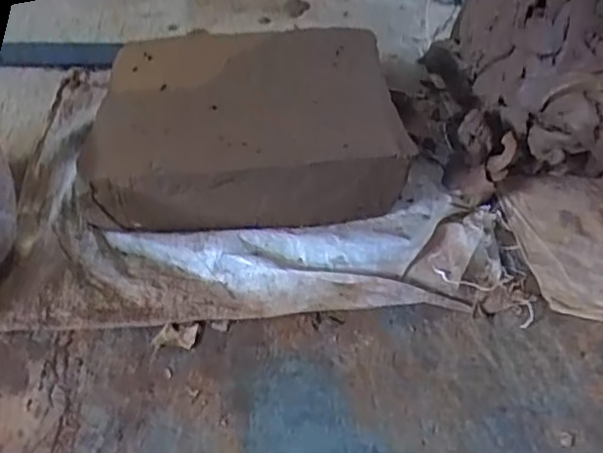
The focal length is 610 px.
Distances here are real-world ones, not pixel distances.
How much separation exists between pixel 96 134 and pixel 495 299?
17.26 inches

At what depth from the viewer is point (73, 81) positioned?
34.18 inches

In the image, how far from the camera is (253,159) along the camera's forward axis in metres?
0.616

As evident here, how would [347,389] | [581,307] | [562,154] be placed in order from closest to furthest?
[347,389], [581,307], [562,154]

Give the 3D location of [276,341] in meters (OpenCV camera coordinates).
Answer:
(-0.023, 0.108, 0.577)

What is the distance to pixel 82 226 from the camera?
2.128ft

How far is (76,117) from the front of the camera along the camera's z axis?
0.791 meters

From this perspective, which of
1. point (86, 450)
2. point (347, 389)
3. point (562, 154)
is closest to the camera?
point (86, 450)

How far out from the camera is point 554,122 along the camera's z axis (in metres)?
0.674

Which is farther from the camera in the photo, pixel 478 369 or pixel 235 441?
pixel 478 369

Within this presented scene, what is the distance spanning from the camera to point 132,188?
600 millimetres

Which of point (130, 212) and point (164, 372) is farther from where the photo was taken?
point (130, 212)

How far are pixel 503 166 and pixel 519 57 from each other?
0.140 m

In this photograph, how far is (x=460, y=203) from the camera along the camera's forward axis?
707mm

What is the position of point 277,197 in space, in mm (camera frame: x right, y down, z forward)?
(-25, -30, 637)

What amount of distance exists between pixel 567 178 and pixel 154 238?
19.05 inches

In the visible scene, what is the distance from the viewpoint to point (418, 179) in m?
0.740

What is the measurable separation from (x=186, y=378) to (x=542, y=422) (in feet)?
1.032

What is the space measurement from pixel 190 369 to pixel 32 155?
0.359 metres

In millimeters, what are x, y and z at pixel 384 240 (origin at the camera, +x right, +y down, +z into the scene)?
(87, 15, 643)

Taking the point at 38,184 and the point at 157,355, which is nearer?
the point at 157,355

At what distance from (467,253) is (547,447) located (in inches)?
7.93

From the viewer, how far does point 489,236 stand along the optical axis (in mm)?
664
